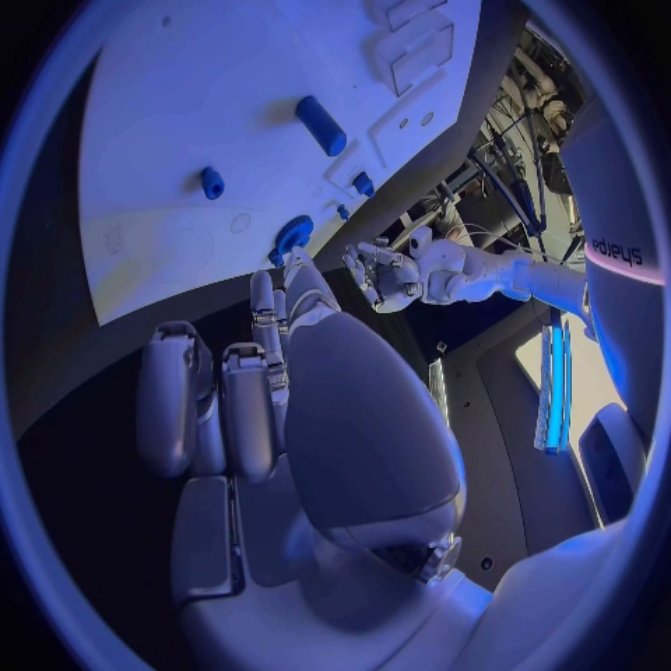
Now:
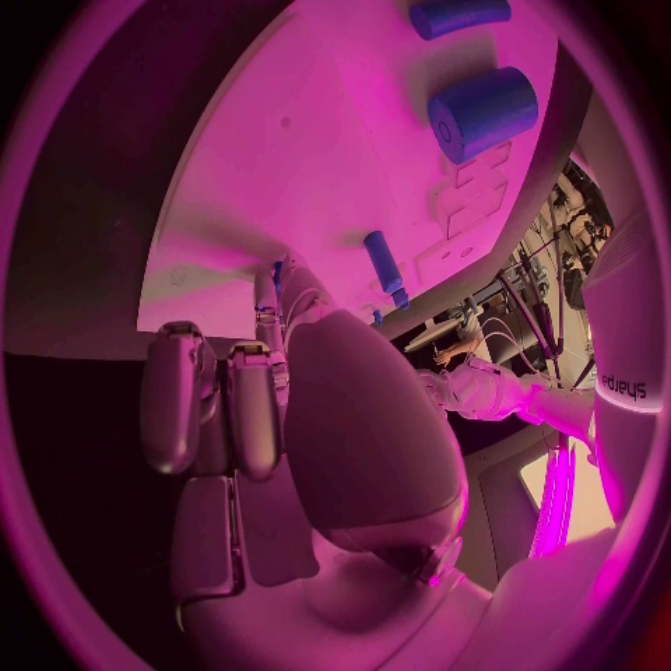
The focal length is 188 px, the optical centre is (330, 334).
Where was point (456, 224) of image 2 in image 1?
[404, 77]
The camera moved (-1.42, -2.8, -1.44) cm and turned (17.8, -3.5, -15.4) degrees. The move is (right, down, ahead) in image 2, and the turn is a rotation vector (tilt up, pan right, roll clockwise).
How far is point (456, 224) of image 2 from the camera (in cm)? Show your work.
Same point in image 1: (404, 77)
Lens distortion: too large to triangulate
Estimated depth ≈ 13.9 cm
